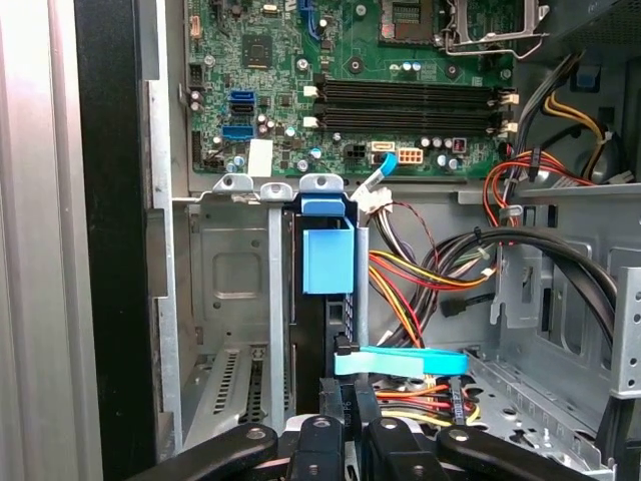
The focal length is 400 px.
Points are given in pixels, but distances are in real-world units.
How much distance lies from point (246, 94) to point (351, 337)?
0.193m

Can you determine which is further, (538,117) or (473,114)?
(538,117)

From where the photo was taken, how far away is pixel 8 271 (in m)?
0.292

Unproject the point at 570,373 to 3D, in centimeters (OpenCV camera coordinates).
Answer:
(16.0, 8.1, 25.0)

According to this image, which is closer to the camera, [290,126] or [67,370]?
[290,126]

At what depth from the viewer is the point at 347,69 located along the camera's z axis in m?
0.288

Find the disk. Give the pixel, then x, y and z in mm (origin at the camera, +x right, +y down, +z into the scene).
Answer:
(328, 259), at (3, 5, 159)

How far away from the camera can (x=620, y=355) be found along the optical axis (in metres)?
0.176

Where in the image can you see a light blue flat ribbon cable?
(401,362)

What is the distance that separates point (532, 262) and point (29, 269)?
14.49 inches

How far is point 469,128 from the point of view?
300mm

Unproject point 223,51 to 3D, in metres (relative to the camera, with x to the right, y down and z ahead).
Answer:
(-0.068, -0.136, 0.276)

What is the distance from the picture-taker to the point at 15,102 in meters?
0.281

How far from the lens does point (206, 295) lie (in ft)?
1.007

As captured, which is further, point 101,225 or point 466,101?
point 466,101

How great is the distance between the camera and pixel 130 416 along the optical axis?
0.458ft

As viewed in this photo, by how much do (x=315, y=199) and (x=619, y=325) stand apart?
14.8 cm

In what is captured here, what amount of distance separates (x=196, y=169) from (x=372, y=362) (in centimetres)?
19.5

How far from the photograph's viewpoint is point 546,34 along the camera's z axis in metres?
0.277
